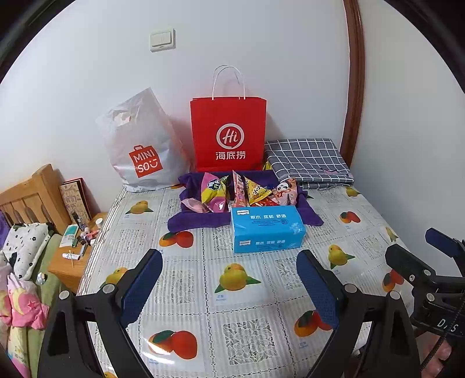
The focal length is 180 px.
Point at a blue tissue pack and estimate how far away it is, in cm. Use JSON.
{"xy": [260, 228], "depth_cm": 34.9}
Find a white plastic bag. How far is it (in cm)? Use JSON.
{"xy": [146, 152], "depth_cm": 47.5}
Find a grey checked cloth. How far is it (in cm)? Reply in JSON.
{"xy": [314, 162], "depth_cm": 61.9}
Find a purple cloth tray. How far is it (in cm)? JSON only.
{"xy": [186, 219], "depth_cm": 41.4}
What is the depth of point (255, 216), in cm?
37.4
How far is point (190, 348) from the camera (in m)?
0.207
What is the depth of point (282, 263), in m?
0.346
